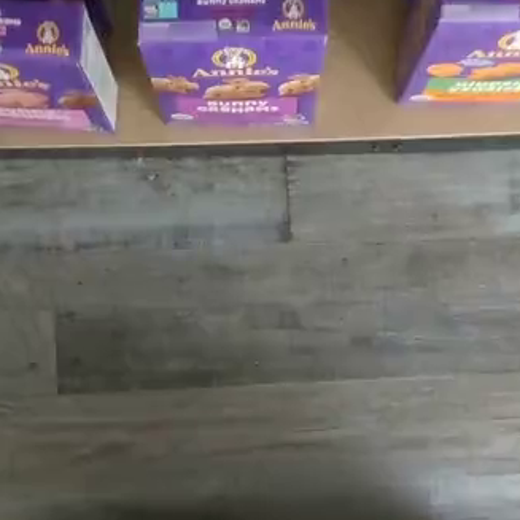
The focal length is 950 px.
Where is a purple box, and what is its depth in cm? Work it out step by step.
Pixel: (232, 51)
Opposite edges: (142, 53), (325, 53)
Span in pixels = 325 - 142 = 183 px
Physical span: about 13.8 cm
Distance from the camera = focal length * physical span / span in pixels = 950 * 13.8 / 183 = 71.6 cm
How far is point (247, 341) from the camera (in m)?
0.959
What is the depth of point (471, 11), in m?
0.703
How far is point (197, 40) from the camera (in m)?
0.702
